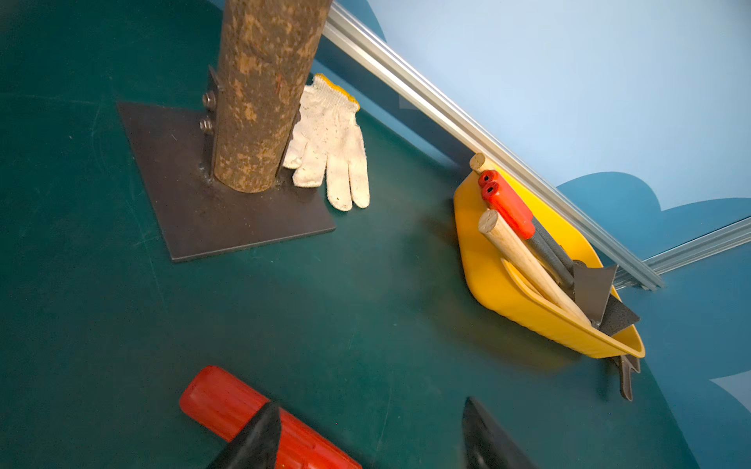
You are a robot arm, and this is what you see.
The gripper should point straight at the dark base plate at (212,219). How far must it move in each in-plane direction? Give it in inches. Format: JSON Use signs: + is right and down.
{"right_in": -4.8, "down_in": -0.8}

Required end-effector translation to the brown trunk at (272,31)? Give it in inches. Format: JSON Positive means right and down and forward.
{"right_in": -2.1, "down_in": -4.9, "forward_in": 4.5}

Check the wrist cam and decide if the hand goes up or down to aim at the white work glove at (327,147). Format: JSON
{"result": "up"}

What's the along-axis gap between the gripper tips and the dark base plate at (212,219)? Give it in inches. Format: JSON
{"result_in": 5.2}

distance from camera to the white work glove at (327,147)? Give it in inches. Format: JSON
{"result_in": 12.5}

